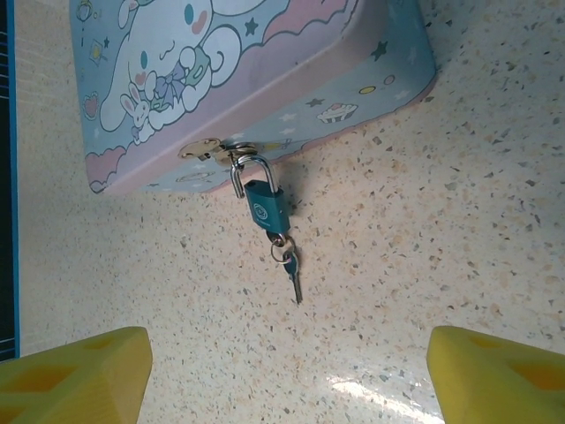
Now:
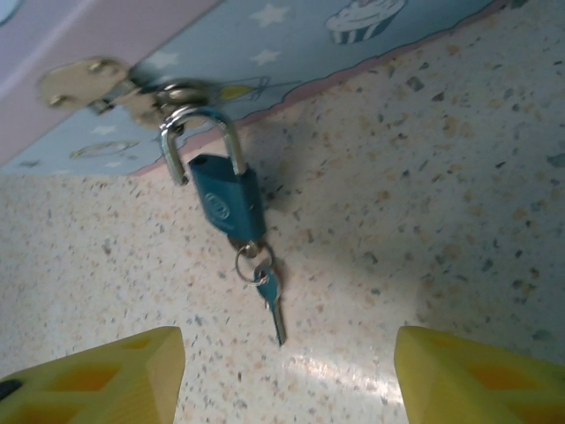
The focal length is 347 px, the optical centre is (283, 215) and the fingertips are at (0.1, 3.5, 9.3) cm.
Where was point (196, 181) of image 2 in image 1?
[248, 196]
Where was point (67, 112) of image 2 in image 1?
[187, 159]
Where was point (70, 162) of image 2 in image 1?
[174, 183]
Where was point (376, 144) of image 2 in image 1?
[356, 175]
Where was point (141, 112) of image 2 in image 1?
[221, 158]
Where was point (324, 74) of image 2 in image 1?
[323, 135]
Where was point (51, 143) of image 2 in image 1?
[170, 175]
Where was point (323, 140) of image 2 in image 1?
[326, 172]
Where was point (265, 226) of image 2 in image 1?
[289, 225]
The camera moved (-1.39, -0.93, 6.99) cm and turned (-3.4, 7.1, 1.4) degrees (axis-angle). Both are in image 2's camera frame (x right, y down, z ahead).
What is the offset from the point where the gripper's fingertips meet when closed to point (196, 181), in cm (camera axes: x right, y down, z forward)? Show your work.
In image 1: (248, 196)
Lens distortion: small
With the camera's turn undone = (248, 196) rotated by (3.4, -7.1, -1.4) degrees = (203, 176)
Parallax in x = 203 - 196 = 7 px, too small to triangulate
Estimated depth ≈ 11.0 cm
Right of the camera = (x - centre x) * depth / focal length = (196 - 283) * 11.0 / 347 = -2.8 cm
Down from the camera = (y - centre y) * depth / focal length = (181 - 215) * 11.0 / 347 = -1.1 cm
Offset = (right, down, depth) - fingertips = (-2.8, -1.1, 11.0) - (0.1, 3.5, 9.3) = (-2.9, -4.6, 1.7) cm
Would closing now pinch that exact spot? no
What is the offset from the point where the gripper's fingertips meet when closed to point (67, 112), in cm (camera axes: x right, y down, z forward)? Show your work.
In image 1: (187, 159)
Lens distortion: small
With the camera's turn undone = (187, 159) rotated by (3.4, -7.1, -1.4) degrees = (136, 138)
Parallax in x = 136 - 67 = 69 px
Pixels from centre = 136 - 283 = -147 px
Depth = (focal length * move right - pixels from centre * move ahead) / parallax = (347 * (-1.39) - (-147) * 6.99) / 69 = (-482.33 - (-1027.53)) / 69 = 545.2 / 69 = 7.9 cm
Right of the camera = (x - centre x) * depth / focal length = (67 - 283) * 7.9 / 347 = -4.9 cm
Down from the camera = (y - centre y) * depth / focal length = (112 - 215) * 7.9 / 347 = -2.3 cm
Offset = (right, down, depth) - fingertips = (-4.9, -2.3, 7.9) - (0.1, 3.5, 9.3) = (-5.0, -5.8, -1.4) cm
Would closing now pinch that exact spot? no
